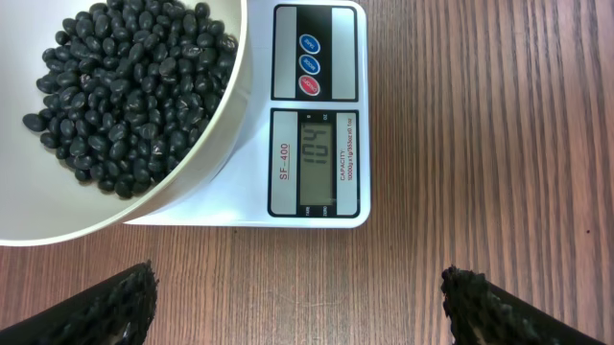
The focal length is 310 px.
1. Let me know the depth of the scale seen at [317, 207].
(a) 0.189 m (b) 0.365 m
a
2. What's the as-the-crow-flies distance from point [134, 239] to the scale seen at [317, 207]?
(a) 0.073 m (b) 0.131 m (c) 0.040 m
b
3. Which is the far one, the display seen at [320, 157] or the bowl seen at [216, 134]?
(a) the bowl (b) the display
b
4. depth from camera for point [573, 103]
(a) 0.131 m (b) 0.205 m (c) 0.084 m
b
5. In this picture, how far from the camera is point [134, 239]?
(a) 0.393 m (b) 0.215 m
b
